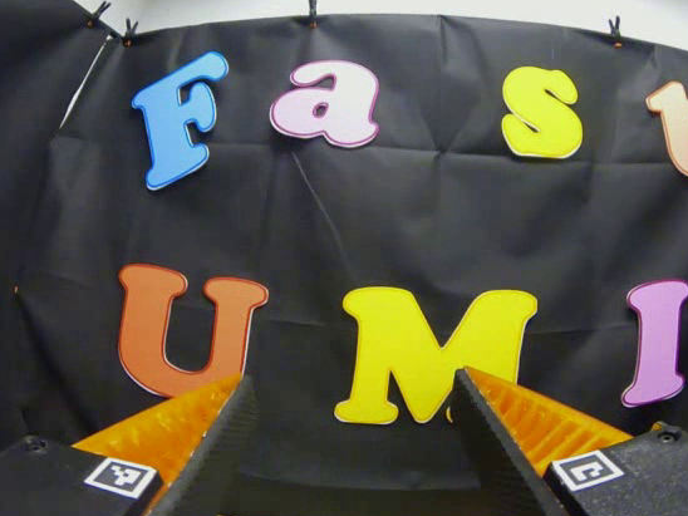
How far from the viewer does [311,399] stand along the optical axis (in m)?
0.619

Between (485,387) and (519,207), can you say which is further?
(519,207)

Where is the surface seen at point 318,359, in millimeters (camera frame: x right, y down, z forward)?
(-41, 187, 628)

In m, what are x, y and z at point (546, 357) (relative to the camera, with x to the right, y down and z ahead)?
(0.326, 0.195, 0.583)

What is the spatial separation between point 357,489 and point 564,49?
1.020 metres

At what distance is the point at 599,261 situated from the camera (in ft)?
1.878

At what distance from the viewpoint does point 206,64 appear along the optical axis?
0.703 metres

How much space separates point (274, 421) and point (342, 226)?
15.22 inches

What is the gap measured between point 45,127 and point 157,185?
1.279ft

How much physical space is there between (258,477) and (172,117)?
782 millimetres

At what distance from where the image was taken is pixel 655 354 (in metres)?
0.511

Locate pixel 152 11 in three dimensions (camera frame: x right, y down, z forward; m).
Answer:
(-0.798, -1.086, 1.195)

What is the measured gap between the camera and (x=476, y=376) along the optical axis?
133mm

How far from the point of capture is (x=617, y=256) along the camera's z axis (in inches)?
22.09

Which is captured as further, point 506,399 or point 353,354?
point 353,354

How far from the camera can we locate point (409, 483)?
595 millimetres

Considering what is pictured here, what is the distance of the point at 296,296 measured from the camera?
64.4 centimetres

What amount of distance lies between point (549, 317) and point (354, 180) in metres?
0.413

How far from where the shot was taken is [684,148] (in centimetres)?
50.9

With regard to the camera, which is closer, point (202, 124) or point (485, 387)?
point (485, 387)

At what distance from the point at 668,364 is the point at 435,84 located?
71.9 centimetres
